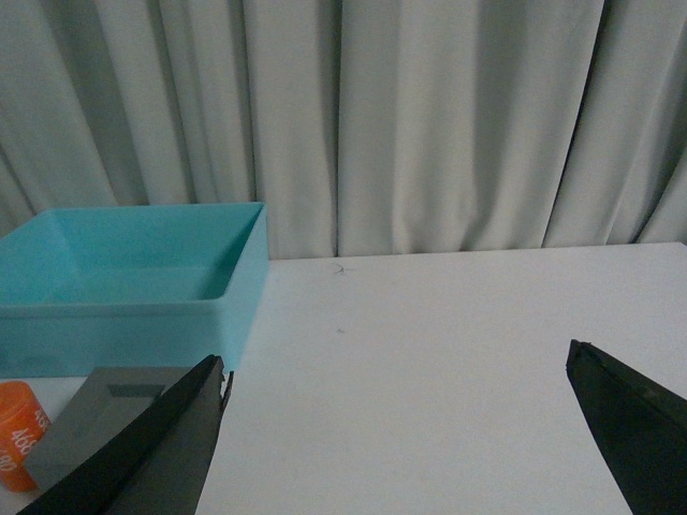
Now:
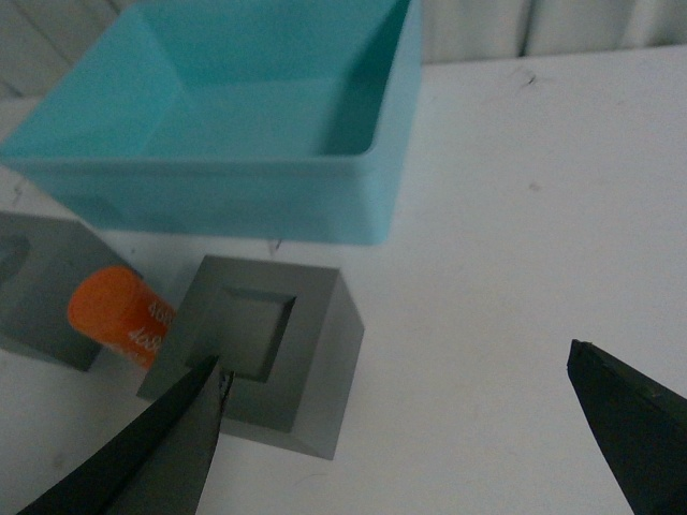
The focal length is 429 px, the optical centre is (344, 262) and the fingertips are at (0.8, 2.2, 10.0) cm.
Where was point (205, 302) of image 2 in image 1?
[88, 401]
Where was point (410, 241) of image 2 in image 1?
[254, 369]
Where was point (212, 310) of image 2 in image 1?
[93, 407]
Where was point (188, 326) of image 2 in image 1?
[75, 414]
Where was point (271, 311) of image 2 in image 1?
[143, 403]
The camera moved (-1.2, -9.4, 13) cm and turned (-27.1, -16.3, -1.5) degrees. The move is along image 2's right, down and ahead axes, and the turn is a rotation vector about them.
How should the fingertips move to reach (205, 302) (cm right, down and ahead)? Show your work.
Same point in image 1: (88, 401)
Lens distortion: small
Without the rotation = (88, 401) rotated by (27.1, 16.3, 1.5) degrees = (239, 184)
Disparity in y = 184 - 302 = -118 px
Pixels from centre = 184 - 262 = -78 px
Depth = (focal length · move down - pixels from centre · move ahead) / disparity = (429 · (-9.4) - (-78) · 13) / (-118) = (-4032.6 - (-1014)) / (-118) = -3018.6 / (-118) = 25.6 cm
Right of the camera = (x - centre x) · depth / focal length = (205 - 344) · 25.6 / 429 = -8.3 cm
Down from the camera = (y - centre y) · depth / focal length = (302 - 262) · 25.6 / 429 = 2.4 cm
From the fingertips = (right, down, depth) - fingertips = (-8.3, 2.4, 25.6) - (0.8, 2.2, 10.0) = (-9.1, 0.2, 15.6) cm
Is that point where the fingertips would close? no
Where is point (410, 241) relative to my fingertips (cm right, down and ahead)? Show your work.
Same point in image 1: (254, 369)
Lens distortion: small
Without the rotation = (254, 369) rotated by (27.1, 16.3, 1.5) degrees = (380, 160)
Disparity in y = 160 - 241 = -81 px
Pixels from centre = 160 - 262 = -102 px
Depth = (focal length · move down - pixels from centre · move ahead) / disparity = (429 · (-9.4) - (-102) · 13) / (-81) = (-4032.6 - (-1326)) / (-81) = -2706.6 / (-81) = 33.4 cm
Right of the camera = (x - centre x) · depth / focal length = (410 - 344) · 33.4 / 429 = 5.1 cm
Down from the camera = (y - centre y) · depth / focal length = (241 - 262) · 33.4 / 429 = -1.6 cm
From the fingertips = (right, down, depth) - fingertips = (5.1, -1.6, 33.4) - (0.8, 2.2, 10.0) = (4.3, -3.8, 23.4) cm
Is that point where the fingertips would close? no
